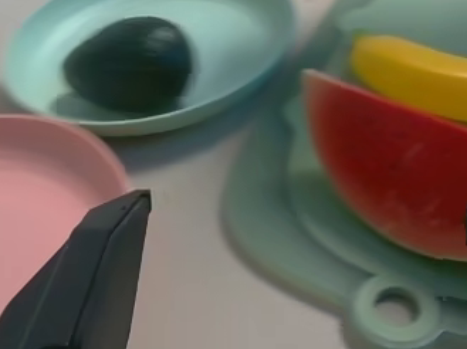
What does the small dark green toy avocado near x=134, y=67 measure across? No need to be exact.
0.07 m

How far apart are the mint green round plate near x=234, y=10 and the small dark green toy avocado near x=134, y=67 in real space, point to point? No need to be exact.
0.13 m

